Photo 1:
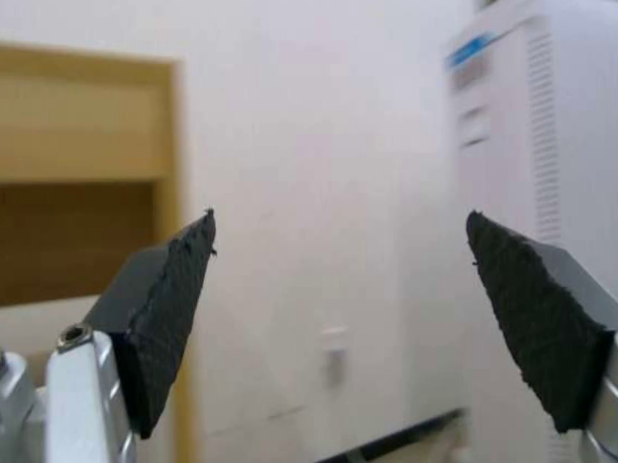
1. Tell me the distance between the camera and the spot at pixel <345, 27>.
About 132.2 centimeters
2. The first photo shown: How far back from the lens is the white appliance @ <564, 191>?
About 82.2 centimeters
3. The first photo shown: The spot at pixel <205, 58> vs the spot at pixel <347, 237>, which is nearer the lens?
The spot at pixel <205, 58>
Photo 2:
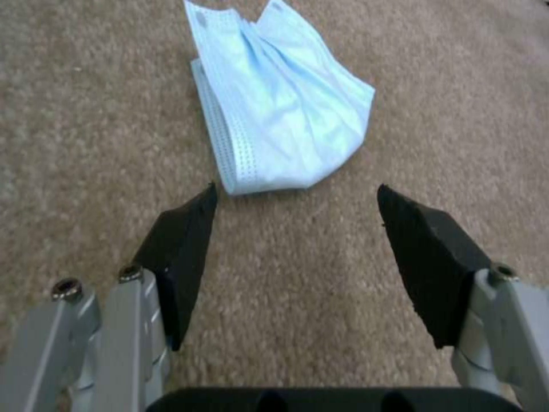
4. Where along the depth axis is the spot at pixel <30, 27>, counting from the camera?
About 14.1 centimeters
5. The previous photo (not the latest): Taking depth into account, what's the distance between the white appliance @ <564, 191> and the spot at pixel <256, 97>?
About 89.3 centimeters
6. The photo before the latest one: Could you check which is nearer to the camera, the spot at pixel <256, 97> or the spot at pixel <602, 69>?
The spot at pixel <602, 69>
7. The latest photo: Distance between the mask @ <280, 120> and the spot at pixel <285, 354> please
About 8.6 centimeters
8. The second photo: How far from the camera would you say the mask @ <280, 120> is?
About 14.5 centimeters
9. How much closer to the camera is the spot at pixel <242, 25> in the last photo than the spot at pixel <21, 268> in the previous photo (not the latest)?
37.3 centimeters
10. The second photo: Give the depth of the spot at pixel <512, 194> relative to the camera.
About 25.3 centimeters
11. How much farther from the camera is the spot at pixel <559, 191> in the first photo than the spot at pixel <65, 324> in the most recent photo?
74.7 centimeters
